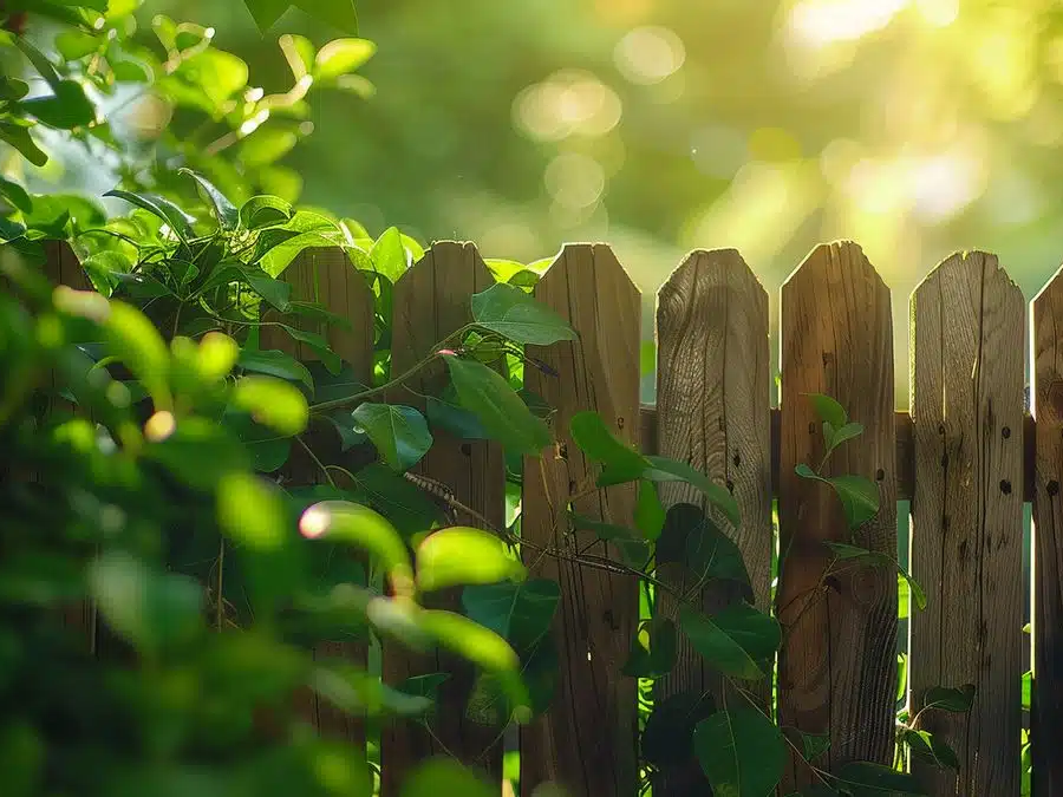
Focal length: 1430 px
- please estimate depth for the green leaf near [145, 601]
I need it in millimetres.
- Estimated at 799 mm.
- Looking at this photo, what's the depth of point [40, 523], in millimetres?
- The depth is 926 mm.
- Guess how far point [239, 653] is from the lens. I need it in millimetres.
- Point [239, 653] sits about 808 mm away.
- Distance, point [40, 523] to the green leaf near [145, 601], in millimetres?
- Around 168 mm.
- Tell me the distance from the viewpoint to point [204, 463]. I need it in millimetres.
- 879 mm from the camera.
